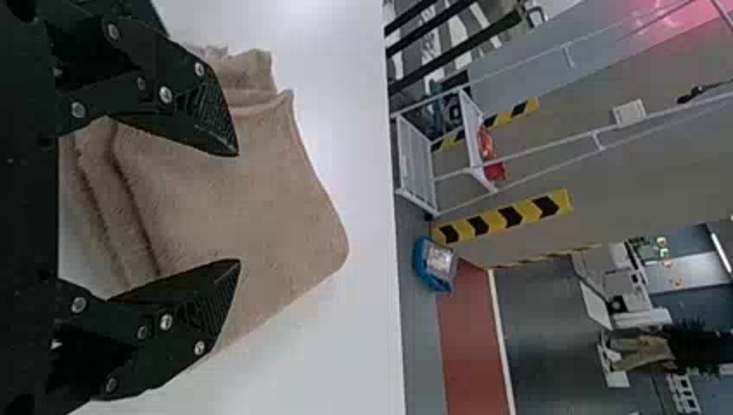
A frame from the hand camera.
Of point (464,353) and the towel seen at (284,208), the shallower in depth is the towel seen at (284,208).
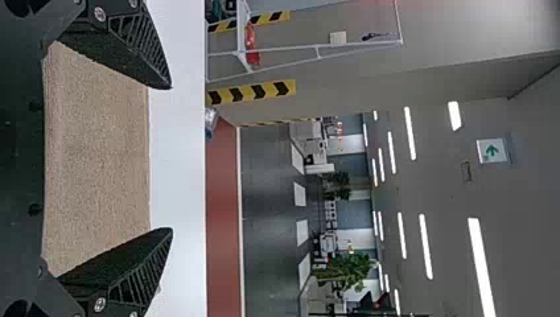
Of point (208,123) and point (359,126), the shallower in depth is point (208,123).
